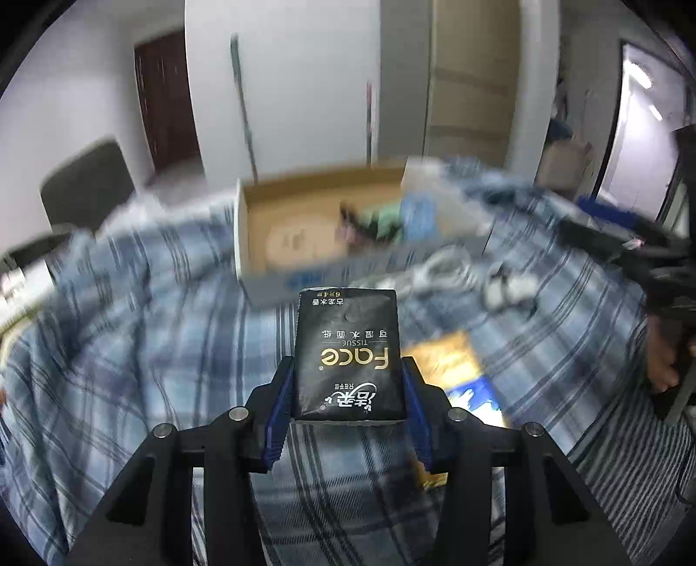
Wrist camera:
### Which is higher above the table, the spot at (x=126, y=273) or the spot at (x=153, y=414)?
the spot at (x=126, y=273)

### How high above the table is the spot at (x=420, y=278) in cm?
1.8 cm

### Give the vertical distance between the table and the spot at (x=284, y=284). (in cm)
2.4 cm

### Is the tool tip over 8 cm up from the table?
no

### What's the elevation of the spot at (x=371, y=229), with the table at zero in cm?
2.8 cm

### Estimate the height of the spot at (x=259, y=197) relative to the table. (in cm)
2.2 cm

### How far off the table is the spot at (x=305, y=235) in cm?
1.9 cm

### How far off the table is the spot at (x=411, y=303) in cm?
0.0 cm

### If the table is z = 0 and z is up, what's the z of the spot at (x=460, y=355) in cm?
2.8 cm

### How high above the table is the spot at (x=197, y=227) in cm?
2.8 cm

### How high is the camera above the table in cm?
15.9 cm

